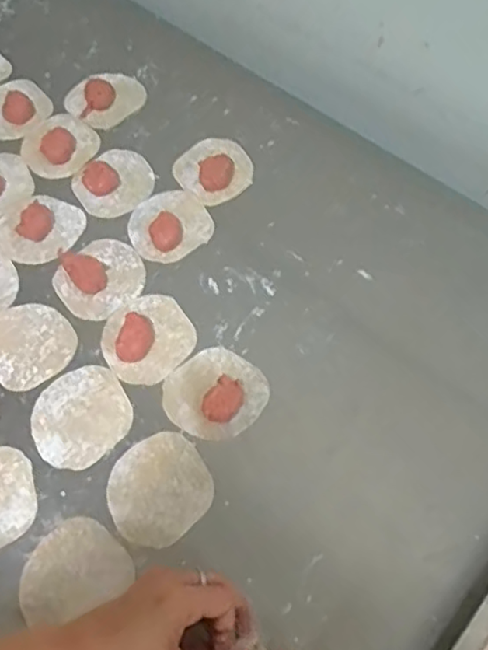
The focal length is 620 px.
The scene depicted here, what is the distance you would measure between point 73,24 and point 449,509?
0.696 m

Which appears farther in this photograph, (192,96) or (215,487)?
(192,96)

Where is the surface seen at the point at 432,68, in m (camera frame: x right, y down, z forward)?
(0.197, -0.268, 0.653)

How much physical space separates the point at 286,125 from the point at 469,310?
285 millimetres

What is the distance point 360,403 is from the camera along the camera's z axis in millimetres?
554

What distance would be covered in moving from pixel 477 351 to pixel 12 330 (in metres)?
0.433

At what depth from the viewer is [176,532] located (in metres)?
0.490

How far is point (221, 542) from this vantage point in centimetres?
48.7

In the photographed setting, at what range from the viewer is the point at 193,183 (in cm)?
65.7

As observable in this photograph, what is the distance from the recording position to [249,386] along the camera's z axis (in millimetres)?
546

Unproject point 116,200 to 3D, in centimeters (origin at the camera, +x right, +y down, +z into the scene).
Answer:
(-13.4, -12.9, 64.1)

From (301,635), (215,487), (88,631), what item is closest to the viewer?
(88,631)

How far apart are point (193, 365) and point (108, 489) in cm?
12.9

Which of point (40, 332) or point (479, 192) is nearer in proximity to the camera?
point (40, 332)

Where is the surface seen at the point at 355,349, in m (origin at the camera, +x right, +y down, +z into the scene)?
(0.103, 0.023, 0.577)

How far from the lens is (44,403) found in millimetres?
534

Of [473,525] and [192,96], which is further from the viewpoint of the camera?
[192,96]

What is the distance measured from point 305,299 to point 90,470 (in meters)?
0.253

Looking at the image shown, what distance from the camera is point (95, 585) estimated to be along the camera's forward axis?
467 mm

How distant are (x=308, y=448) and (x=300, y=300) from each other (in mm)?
145

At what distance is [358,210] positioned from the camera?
2.137 ft

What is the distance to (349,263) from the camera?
619 mm

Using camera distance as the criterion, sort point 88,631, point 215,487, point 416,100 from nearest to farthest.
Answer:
point 88,631 < point 215,487 < point 416,100
